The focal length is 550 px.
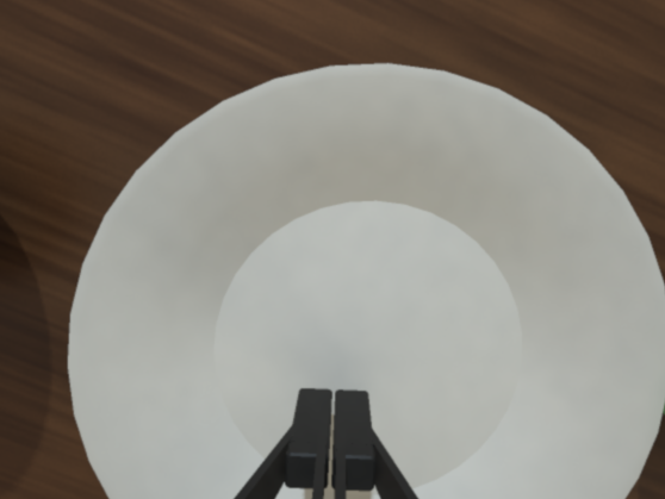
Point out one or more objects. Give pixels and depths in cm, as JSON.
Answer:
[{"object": "plate", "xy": [378, 291], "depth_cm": 16.2}]

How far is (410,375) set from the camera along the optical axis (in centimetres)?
16.7

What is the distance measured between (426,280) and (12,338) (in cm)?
12.6

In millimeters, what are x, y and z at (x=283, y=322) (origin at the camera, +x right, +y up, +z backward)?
(-15, -21, -164)

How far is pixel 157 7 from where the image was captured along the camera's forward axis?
152 millimetres

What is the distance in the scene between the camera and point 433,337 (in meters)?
0.165

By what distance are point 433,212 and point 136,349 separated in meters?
0.092

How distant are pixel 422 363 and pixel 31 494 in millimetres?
130

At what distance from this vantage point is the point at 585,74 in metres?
0.155

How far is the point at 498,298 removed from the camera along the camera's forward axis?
6.39 inches

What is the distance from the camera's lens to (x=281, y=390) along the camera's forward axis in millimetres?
168

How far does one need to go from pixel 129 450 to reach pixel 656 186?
0.170 meters

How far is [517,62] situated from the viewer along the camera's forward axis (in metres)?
0.154

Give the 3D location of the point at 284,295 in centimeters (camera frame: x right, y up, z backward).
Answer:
(-1.4, -1.4, -16.3)

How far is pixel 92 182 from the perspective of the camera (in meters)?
0.161
